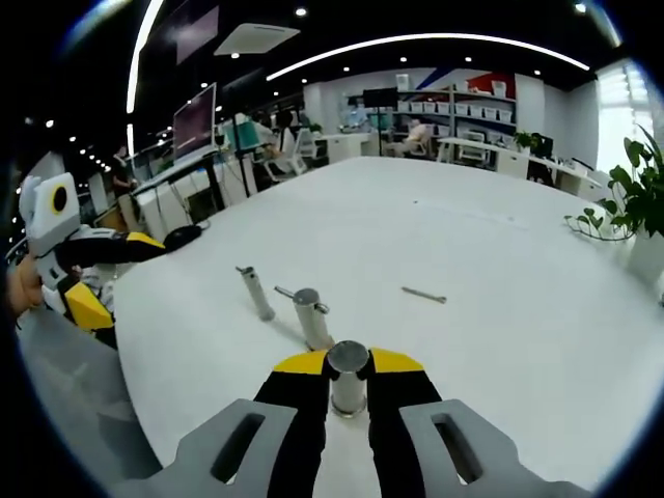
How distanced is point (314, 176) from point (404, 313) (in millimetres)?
662

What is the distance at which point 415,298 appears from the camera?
8.86 inches

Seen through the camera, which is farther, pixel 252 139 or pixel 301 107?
pixel 301 107

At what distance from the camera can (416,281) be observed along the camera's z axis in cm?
24.7

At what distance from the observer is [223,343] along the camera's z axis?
189 mm

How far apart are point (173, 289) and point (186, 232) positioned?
192mm

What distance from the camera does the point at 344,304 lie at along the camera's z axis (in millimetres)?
229

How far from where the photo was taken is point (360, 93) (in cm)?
469.8

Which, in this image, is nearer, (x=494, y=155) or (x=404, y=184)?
(x=404, y=184)

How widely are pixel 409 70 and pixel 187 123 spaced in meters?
5.652

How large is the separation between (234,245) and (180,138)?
67.5cm

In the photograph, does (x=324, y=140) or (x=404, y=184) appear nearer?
(x=404, y=184)

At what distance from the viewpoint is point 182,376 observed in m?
0.150

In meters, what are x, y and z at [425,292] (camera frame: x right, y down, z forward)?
(0.093, 0.043, 0.231)

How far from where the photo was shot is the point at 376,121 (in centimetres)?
365.5

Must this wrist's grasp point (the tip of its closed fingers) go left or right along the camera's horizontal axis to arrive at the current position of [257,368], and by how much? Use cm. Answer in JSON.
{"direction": "left", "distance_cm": 8.0}

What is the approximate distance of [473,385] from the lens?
0.130m

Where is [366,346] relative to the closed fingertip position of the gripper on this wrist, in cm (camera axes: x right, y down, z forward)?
(1.7, 2.0, 5.7)

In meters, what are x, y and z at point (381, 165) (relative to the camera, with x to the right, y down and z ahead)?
(0.159, -0.364, 0.854)

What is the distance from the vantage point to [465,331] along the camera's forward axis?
178 millimetres

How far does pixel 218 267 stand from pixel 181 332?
0.136 metres

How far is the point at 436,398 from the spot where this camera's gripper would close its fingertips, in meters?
0.075

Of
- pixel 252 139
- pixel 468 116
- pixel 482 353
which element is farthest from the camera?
pixel 468 116

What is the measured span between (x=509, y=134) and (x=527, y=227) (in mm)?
4844

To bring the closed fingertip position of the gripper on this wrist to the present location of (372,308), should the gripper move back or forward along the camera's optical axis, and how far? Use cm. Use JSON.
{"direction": "forward", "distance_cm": 9.4}

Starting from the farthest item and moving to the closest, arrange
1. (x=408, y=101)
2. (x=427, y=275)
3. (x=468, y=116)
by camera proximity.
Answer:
(x=408, y=101) > (x=468, y=116) > (x=427, y=275)

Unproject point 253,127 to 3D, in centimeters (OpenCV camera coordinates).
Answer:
(-76.6, -108.5, 155.7)
